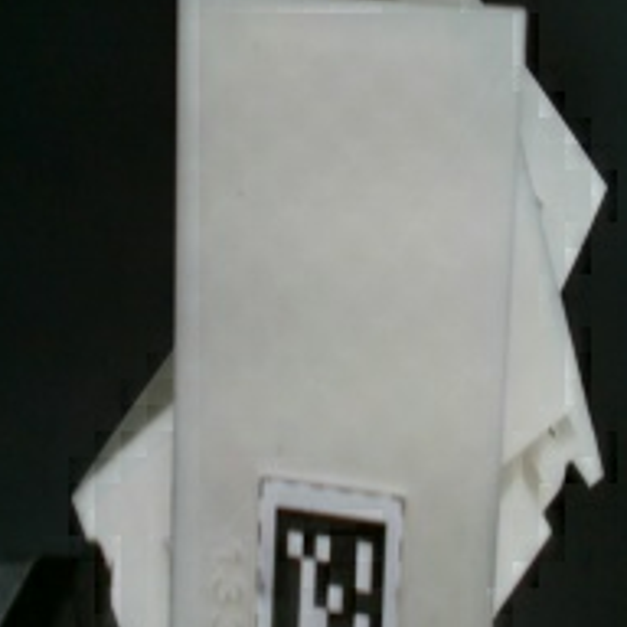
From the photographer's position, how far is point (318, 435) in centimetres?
9.0

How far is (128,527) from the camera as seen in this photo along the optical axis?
132 mm

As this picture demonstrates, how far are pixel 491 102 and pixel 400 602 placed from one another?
0.166 feet

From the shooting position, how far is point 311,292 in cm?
8.9

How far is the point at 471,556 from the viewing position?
0.293 ft

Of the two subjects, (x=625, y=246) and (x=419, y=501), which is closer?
(x=419, y=501)

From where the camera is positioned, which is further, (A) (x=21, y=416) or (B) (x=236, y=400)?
(A) (x=21, y=416)

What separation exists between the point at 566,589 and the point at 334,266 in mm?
237

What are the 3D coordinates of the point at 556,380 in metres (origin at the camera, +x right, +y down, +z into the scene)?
(0.059, 0.009, 0.124)

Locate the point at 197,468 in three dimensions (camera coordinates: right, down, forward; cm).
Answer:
(-2.1, 1.5, 9.2)

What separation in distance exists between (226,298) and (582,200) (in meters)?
0.184

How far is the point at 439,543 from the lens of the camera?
9.0cm

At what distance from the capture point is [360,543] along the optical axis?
3.57 inches

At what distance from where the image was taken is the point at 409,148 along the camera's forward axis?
85 millimetres

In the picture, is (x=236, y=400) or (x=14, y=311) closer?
(x=236, y=400)

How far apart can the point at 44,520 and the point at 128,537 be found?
0.180 metres

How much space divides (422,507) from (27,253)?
240 mm

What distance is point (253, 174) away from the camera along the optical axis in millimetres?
88

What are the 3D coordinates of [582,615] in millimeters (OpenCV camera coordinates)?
(143, 90, 268)

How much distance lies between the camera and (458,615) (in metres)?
0.090

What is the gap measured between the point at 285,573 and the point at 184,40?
5.4 cm
